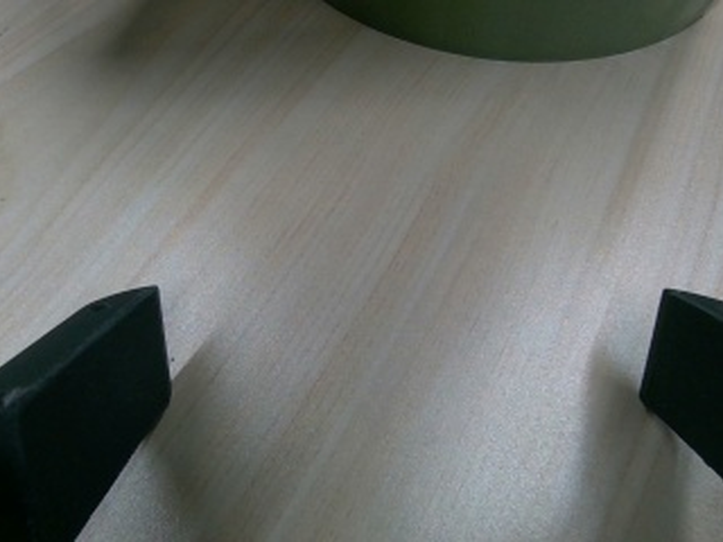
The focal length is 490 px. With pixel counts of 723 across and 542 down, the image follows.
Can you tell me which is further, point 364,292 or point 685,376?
point 364,292

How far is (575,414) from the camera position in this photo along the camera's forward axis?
0.095m

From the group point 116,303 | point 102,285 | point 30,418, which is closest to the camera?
point 30,418

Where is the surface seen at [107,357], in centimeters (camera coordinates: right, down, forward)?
(-3.6, 1.2, 6.9)

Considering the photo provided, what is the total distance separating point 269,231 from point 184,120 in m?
0.042

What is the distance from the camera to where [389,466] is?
9.0 centimetres

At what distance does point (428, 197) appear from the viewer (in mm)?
117

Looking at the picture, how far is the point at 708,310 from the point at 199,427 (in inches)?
3.43

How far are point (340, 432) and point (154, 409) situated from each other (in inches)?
1.35

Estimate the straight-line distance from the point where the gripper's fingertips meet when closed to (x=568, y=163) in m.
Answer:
0.054

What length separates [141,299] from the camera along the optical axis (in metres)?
0.078

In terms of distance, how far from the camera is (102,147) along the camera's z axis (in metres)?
0.123

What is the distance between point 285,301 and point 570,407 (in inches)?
2.40

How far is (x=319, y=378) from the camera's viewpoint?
9.8 centimetres

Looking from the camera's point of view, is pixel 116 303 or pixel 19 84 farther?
pixel 19 84

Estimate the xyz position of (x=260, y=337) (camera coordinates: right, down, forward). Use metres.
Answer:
(-0.021, 0.014, 0.101)

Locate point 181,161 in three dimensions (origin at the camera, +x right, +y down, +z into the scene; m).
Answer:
(-0.045, -0.027, 0.121)

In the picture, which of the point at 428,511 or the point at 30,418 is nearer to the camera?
the point at 30,418

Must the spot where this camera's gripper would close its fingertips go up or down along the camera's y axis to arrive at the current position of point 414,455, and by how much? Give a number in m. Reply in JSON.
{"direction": "down", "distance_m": 0.028}

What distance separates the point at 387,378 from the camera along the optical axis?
0.098 meters

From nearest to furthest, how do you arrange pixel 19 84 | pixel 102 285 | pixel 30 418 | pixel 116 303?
pixel 30 418 → pixel 116 303 → pixel 102 285 → pixel 19 84

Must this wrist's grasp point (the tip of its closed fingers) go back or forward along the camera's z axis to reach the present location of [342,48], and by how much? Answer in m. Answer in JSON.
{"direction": "forward", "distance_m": 0.028}

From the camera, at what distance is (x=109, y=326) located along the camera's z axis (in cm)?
7.0

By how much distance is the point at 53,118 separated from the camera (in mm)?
127

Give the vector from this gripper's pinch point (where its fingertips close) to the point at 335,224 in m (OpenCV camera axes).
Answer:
(-0.016, -0.017, 0.001)

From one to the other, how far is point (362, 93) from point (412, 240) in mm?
47

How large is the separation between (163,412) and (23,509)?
3.8 cm
